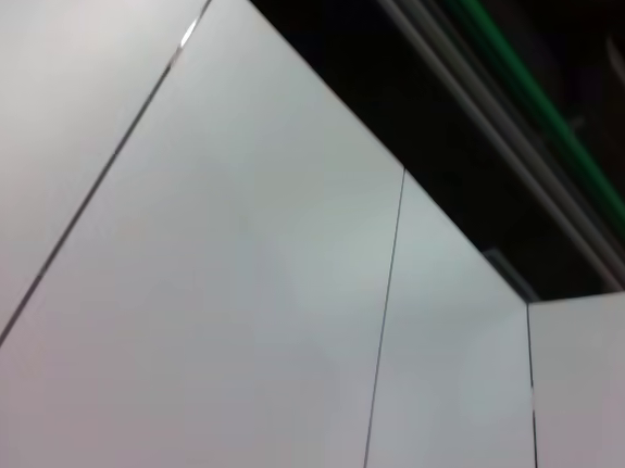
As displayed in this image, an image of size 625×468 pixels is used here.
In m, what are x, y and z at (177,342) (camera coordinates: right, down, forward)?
(-0.127, 0.102, 0.627)

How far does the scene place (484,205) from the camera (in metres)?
3.299

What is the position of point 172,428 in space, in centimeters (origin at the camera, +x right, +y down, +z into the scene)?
(-12.3, 17.1, 58.9)

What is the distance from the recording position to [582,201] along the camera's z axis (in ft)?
10.253

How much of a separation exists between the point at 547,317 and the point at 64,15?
1038mm

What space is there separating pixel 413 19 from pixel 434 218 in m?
1.539

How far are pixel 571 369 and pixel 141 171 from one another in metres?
0.893

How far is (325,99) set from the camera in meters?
1.002

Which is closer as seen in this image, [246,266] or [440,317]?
[246,266]

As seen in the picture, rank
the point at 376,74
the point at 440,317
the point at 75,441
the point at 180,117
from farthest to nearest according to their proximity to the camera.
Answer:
the point at 376,74, the point at 440,317, the point at 180,117, the point at 75,441

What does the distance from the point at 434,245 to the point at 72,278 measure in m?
0.686

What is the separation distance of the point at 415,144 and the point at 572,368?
6.452 feet

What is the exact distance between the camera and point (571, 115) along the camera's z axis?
297.4 cm

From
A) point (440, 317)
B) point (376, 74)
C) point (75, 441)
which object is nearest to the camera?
point (75, 441)

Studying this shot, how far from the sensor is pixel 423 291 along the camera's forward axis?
40.68 inches

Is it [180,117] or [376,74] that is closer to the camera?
[180,117]

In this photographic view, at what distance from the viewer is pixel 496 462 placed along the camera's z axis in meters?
1.017

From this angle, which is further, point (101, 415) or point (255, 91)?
point (255, 91)

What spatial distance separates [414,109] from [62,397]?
252.6 centimetres

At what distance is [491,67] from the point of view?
104.90 inches

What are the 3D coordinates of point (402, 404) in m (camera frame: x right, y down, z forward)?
(0.119, 0.226, 0.880)

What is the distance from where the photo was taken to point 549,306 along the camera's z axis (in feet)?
4.357

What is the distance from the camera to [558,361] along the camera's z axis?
123.4 cm
